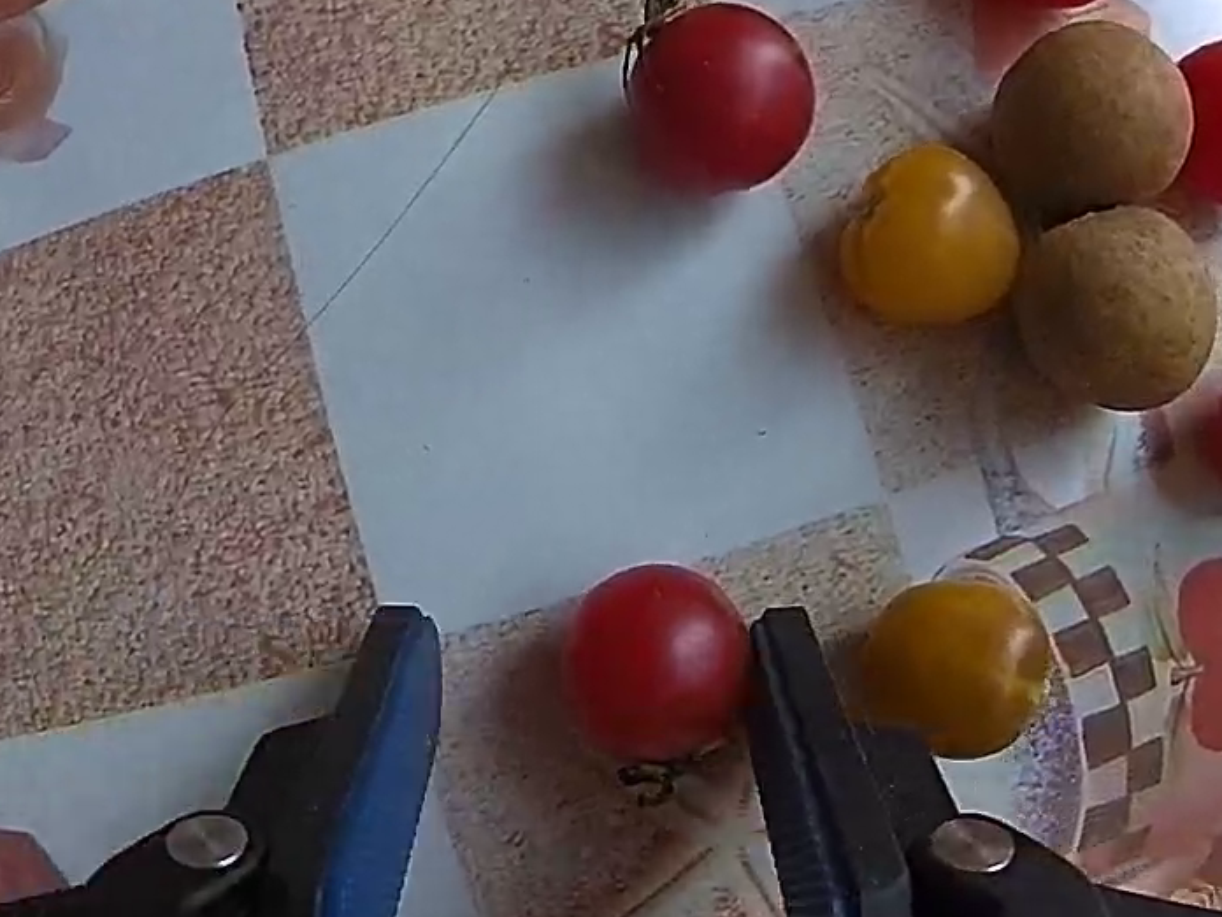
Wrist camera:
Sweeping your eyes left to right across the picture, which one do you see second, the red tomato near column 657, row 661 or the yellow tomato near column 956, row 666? the yellow tomato
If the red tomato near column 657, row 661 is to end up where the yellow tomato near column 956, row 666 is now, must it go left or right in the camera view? right
